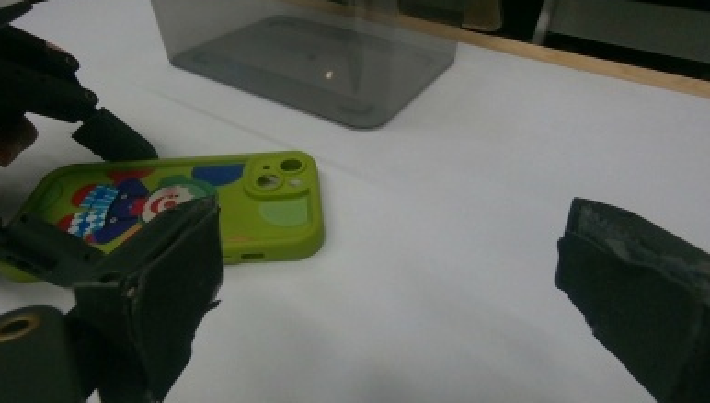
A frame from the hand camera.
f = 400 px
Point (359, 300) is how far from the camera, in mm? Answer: I'd estimate 179 mm.
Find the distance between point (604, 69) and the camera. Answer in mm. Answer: Roughly 365 mm from the viewpoint.
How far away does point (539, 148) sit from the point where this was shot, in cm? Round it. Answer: I'd say 27 cm.
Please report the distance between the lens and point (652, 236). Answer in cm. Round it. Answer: Estimated at 7 cm.
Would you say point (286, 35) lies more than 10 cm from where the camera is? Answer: Yes
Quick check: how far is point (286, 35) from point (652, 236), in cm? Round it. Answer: Close to 25 cm.
